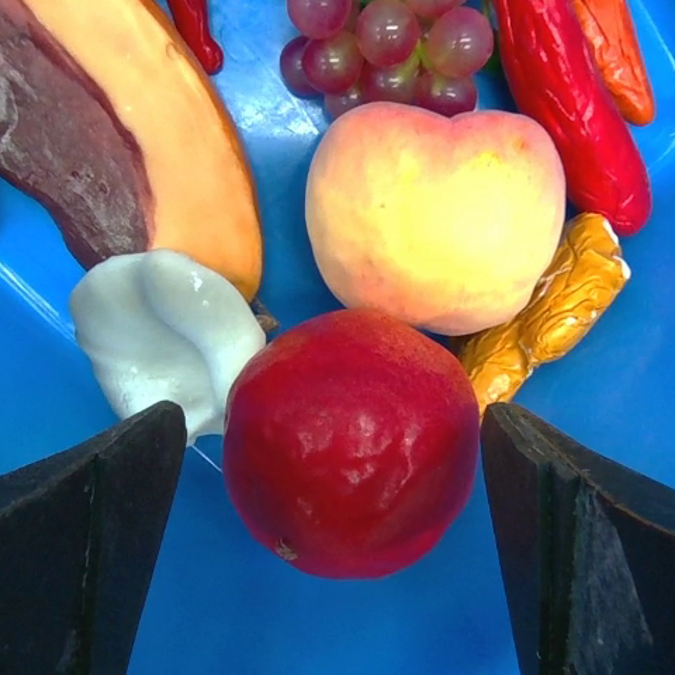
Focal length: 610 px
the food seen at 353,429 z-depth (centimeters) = 14
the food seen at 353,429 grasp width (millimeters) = 63
